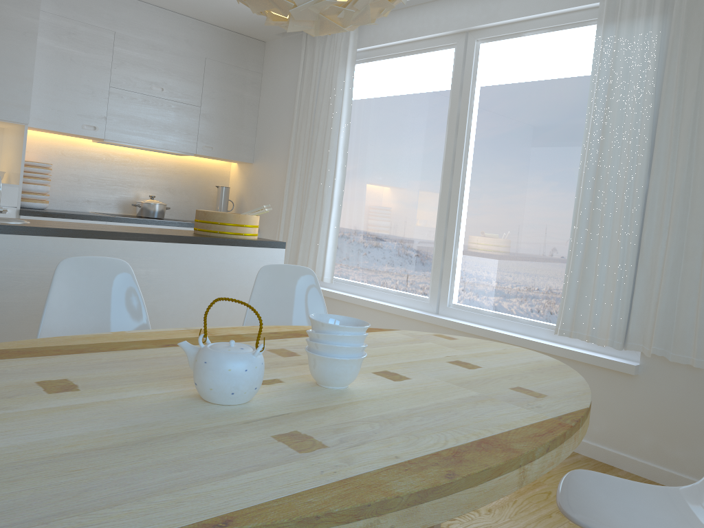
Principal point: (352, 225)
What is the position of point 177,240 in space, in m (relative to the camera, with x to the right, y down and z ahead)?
(-0.90, 0.08, 3.14)

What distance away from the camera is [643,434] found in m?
3.05

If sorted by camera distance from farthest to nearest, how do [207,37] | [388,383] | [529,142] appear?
1. [207,37]
2. [529,142]
3. [388,383]

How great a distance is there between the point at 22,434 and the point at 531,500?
2261mm

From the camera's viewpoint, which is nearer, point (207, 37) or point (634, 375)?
point (634, 375)

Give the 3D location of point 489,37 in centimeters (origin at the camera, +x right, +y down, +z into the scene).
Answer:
(90, -123, 397)

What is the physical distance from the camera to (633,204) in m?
3.05

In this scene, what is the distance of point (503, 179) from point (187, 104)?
9.46 feet

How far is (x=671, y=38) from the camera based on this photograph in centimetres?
301

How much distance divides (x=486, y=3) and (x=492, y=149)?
0.95m

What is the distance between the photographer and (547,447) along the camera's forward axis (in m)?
1.22

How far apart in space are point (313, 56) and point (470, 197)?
1990mm

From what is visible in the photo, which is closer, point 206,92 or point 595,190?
point 595,190

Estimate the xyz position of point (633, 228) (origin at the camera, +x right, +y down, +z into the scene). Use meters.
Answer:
(1.41, 0.01, 3.04)

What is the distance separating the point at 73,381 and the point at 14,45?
3686mm

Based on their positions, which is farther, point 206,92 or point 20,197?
point 206,92

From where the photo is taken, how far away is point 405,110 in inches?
177

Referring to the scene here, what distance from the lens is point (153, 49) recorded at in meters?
5.02

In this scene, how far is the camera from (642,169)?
304 centimetres

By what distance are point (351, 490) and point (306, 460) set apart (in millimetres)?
118

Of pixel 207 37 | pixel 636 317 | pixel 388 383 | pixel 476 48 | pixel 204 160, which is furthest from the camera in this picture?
pixel 204 160

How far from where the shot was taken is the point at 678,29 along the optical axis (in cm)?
300

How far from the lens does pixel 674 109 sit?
2.97 meters
